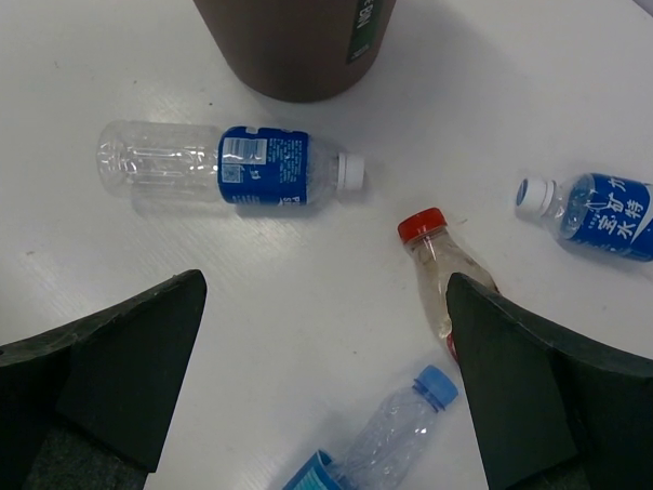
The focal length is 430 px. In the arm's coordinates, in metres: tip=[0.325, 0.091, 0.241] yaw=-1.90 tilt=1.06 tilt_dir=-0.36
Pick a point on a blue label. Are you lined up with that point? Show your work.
Blue label: at (262, 162)
Spot straight below the gripper: (321, 297)
Offset right in the image: about -0.048 m
Offset up in the image: about 0.100 m
Image right, in the arm's axes = (cos(yaw), sin(yaw)) = (cos(-1.90), sin(-1.90)) = (-0.323, -0.946)
Image up, in the arm's axes = (-sin(yaw), cos(yaw)) = (0.946, -0.323)
Move = offset right * image right + offset up * image up = -0.048 * (-0.323, -0.946) + 0.100 * (0.946, -0.323) = (0.110, 0.013) m
Target = tip + move = (0.325, 0.091) + (0.110, 0.013) = (0.435, 0.104) m
Distance to move = sqrt(0.110^2 + 0.013^2) = 0.111 m
Lined up (within 0.02 m)? 0.111 >= 0.02, so no
